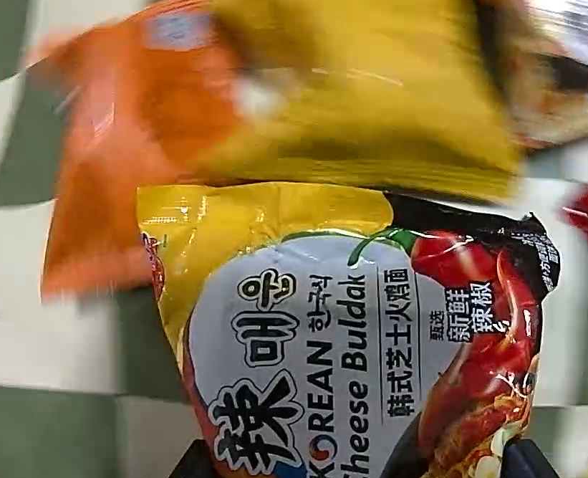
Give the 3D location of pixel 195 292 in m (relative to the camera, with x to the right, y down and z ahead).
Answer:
(-0.022, 0.011, 0.096)

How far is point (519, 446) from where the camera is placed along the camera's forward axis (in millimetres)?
80

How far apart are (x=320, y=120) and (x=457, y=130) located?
3.4cm

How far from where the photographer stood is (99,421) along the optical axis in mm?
137

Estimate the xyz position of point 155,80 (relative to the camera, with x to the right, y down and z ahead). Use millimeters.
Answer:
(-44, -51, 128)

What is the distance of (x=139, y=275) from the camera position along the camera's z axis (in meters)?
0.124

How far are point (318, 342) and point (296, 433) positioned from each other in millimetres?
19

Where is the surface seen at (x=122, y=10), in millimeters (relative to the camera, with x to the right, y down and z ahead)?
(-79, -104, 168)

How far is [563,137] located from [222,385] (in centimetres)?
11.5

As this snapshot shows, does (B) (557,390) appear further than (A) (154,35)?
No

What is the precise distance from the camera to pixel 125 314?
14.3 centimetres

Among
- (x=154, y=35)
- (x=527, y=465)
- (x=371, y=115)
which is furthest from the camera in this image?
(x=154, y=35)

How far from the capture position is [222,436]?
84mm

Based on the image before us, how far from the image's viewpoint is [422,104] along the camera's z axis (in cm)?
10.4

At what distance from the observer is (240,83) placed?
119 mm

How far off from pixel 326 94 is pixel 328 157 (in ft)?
0.052

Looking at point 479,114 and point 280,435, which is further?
point 479,114

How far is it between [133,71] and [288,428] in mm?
116

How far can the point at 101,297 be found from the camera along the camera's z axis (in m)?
0.145

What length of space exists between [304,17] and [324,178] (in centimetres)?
4.8

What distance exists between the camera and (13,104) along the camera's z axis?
17.6 centimetres

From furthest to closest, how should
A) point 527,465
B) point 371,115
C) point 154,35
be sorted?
point 154,35
point 371,115
point 527,465

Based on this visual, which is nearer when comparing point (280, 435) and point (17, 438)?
point (280, 435)
